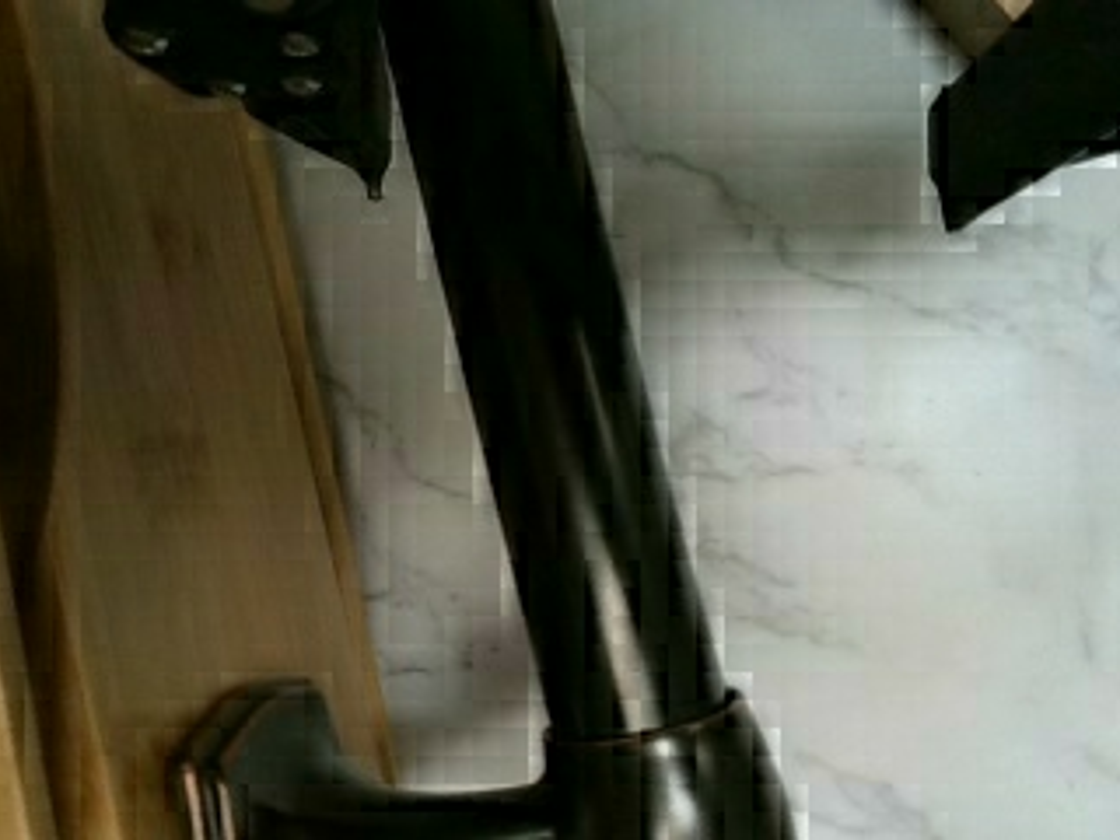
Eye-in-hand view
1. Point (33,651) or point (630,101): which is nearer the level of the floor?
Point (630,101).
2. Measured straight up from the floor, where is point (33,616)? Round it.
Approximately 0.13 metres.
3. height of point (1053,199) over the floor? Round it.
Approximately 0.00 metres.
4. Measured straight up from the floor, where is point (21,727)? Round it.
Approximately 0.13 metres.
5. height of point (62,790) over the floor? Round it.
Approximately 0.13 metres.
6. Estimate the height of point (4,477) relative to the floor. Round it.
Approximately 0.13 metres.
